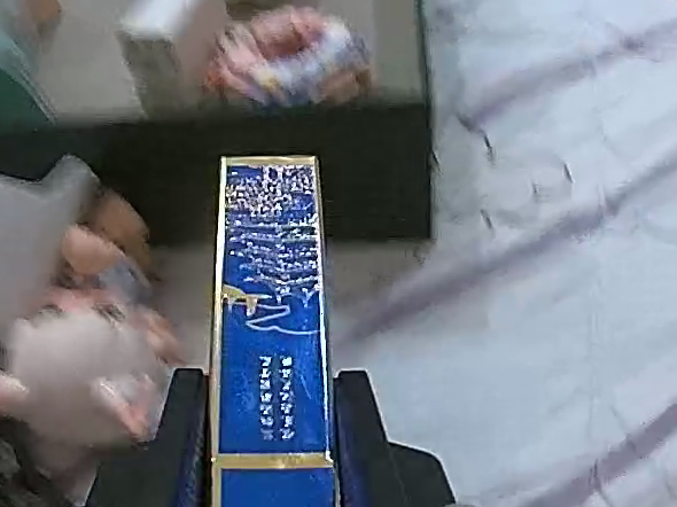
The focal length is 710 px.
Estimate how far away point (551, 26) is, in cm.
27.2
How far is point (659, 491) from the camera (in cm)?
14.2
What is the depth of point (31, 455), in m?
0.174
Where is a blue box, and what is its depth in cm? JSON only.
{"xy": [274, 500], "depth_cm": 9.3}
